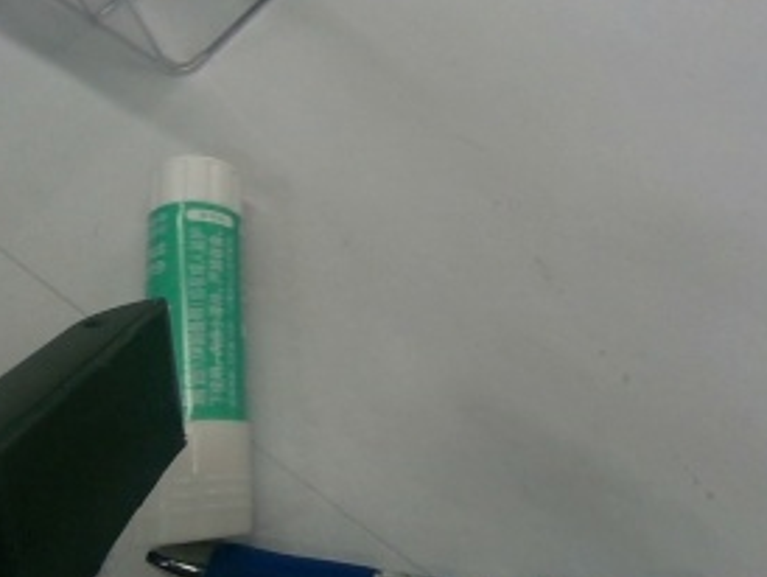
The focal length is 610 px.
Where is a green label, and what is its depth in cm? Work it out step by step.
Position in the image: (194, 250)
Edge pixels: (192, 202), (200, 418)
Apparent span = sqrt((200 - 192)**2 + (418 - 202)**2) = 216 px
Physical span ~ 5.5 cm
Distance = focal length * physical span / apparent span = 610 * 5.5 / 216 = 15.5 cm
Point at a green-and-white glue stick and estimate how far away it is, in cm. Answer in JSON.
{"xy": [202, 499], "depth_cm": 13.7}
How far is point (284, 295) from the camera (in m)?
0.17
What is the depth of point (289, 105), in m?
0.20
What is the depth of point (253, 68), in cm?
20.2
